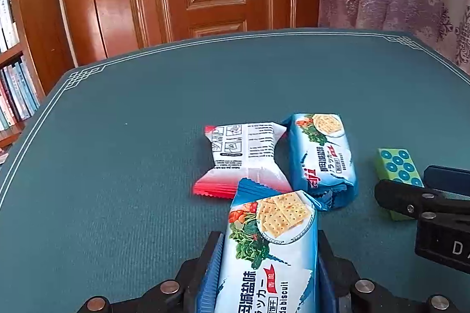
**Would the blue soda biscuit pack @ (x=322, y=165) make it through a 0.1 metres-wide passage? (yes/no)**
yes

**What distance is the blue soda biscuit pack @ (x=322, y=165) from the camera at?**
0.173 metres

